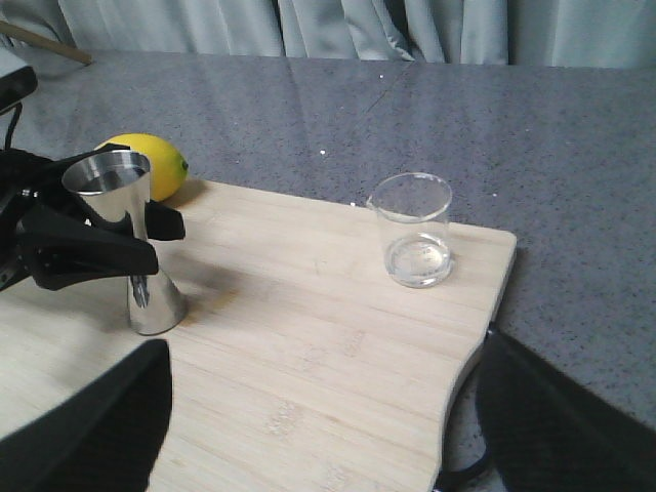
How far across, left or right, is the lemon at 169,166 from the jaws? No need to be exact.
5 inches to the left

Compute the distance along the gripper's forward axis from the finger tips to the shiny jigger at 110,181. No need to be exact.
8 inches

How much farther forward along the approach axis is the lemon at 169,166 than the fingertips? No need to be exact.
13 inches

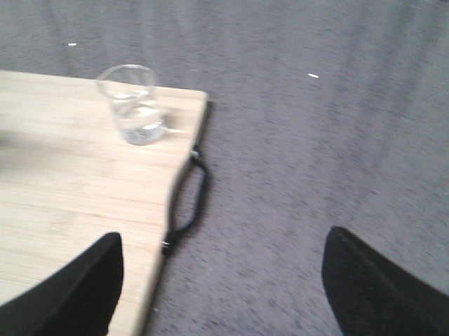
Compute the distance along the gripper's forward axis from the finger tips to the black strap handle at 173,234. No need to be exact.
5 inches

